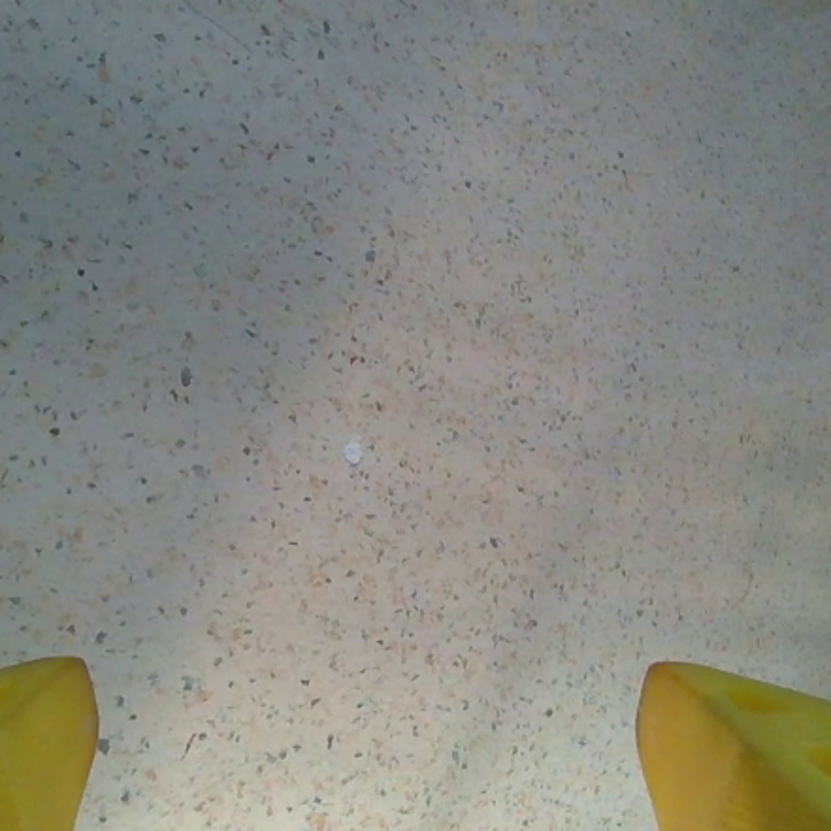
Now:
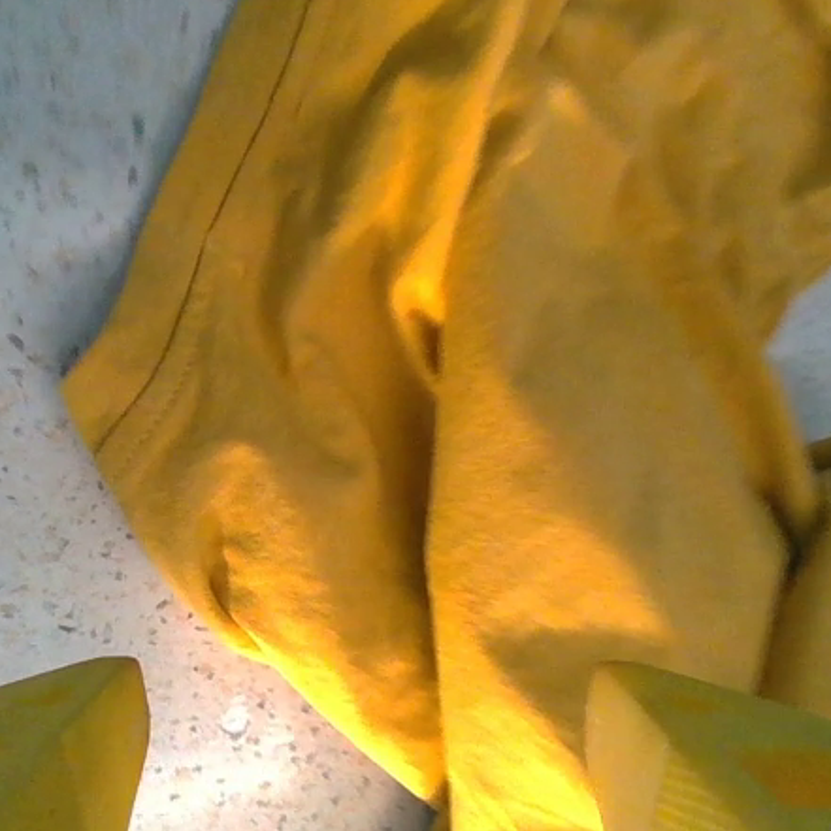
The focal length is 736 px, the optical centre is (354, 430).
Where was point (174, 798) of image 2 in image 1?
[306, 500]
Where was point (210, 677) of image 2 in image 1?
[338, 410]
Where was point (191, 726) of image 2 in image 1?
[323, 445]
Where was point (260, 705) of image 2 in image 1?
[371, 448]
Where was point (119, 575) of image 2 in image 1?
[287, 308]
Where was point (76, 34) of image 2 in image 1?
out of view
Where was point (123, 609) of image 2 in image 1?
[287, 333]
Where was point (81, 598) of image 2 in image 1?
[262, 314]
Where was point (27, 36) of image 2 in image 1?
out of view
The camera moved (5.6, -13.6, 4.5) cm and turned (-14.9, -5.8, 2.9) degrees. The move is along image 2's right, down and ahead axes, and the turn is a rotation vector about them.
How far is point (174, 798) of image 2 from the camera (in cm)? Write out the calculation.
Match in image 1: (306, 500)
Lens distortion: small
Corrected for the turn = (306, 500) rotated by (14.9, 5.8, -2.9) degrees = (380, 308)
Disparity in y = 308 - 798 = -490 px
Pixels from centre = 308 - 430 = -122 px
Depth = (focal length * move down - pixels from centre * move ahead) / disparity = (736 * (-13.6) - (-122) * 4.5) / (-490) = (-10009.6 - (-549)) / (-490) = -9460.6 / (-490) = 19.3 cm
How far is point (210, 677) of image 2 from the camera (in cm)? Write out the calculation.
Match in image 1: (338, 410)
Lens distortion: small
Corrected for the turn = (338, 410) rotated by (14.9, 5.8, -2.9) degrees = (408, 211)
Disparity in y = 211 - 677 = -466 px
Pixels from centre = 211 - 430 = -219 px
Depth = (focal length * move down - pixels from centre * move ahead) / disparity = (736 * (-13.6) - (-219) * 4.5) / (-466) = (-10009.6 - (-985.5)) / (-466) = -9024.1 / (-466) = 19.4 cm
